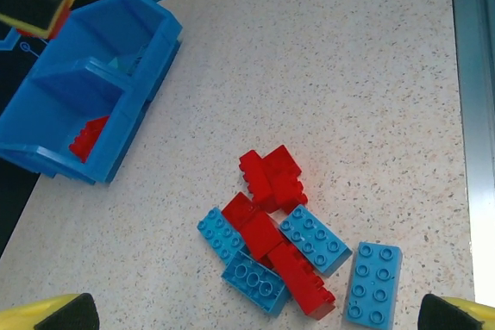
Q1. If the photo were rotated 90 degrees clockwise, which would be further left: the red lego at x=315, y=300 or the light blue brick at x=318, y=244? Format: JSON
A1. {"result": "the red lego"}

Q2. In a top-to-bottom list of what's in the photo, would the light blue brick at x=318, y=244 be placed after the red lego at x=315, y=300? Format: JSON
A2. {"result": "no"}

